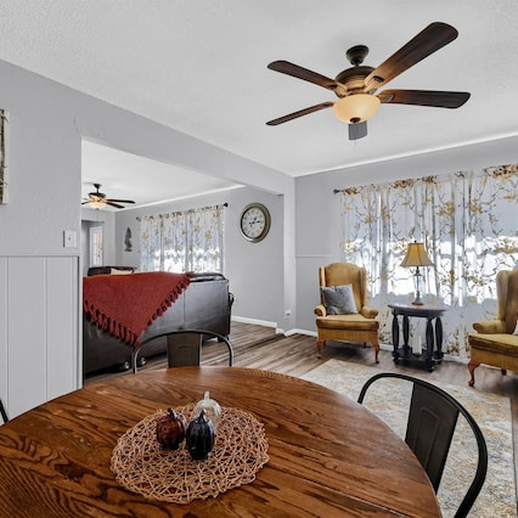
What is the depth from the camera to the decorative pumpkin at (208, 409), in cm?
96.4
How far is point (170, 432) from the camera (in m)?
0.88
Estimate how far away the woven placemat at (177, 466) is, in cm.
82.3
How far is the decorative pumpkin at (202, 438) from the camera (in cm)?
84.4
